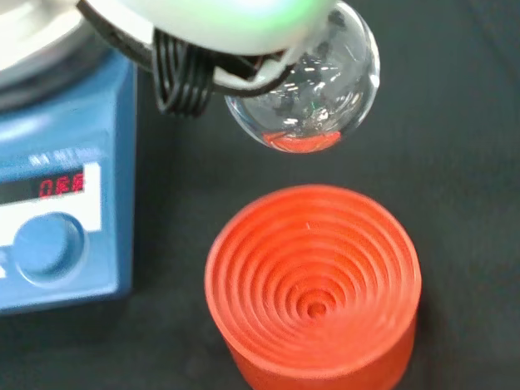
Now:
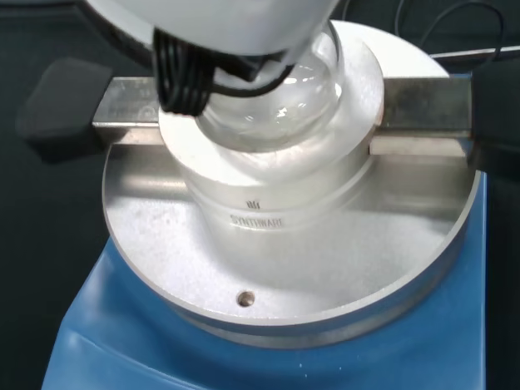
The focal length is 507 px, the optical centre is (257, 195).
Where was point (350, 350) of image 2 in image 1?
[55, 98]
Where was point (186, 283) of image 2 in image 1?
out of view
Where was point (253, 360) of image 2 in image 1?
[2, 117]
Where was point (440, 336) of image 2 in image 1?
[101, 81]
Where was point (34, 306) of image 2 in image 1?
out of view
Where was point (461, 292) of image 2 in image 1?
[114, 64]
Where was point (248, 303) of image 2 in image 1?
out of view
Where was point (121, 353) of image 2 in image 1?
out of view
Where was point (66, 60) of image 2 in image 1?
out of view
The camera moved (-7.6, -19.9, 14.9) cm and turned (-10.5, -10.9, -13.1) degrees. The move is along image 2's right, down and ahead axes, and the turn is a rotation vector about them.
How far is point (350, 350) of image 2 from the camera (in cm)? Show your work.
In image 1: (55, 98)
Lens distortion: small
Corrected for the turn = (55, 98) rotated by (10.5, 10.9, 13.1) degrees = (188, -28)
Disparity in y = -28 - 350 = -378 px
Pixels from centre = -28 - 195 = -223 px
Depth = (focal length * move down - pixels from centre * move ahead) / disparity = (507 * (-19.9) - (-223) * 14.9) / (-378) = (-10089.3 - (-3322.7)) / (-378) = -6766.6 / (-378) = 17.9 cm
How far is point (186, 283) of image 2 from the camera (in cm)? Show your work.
In image 1: out of view, so can't triangulate
Depth by eye: about 17.1 cm
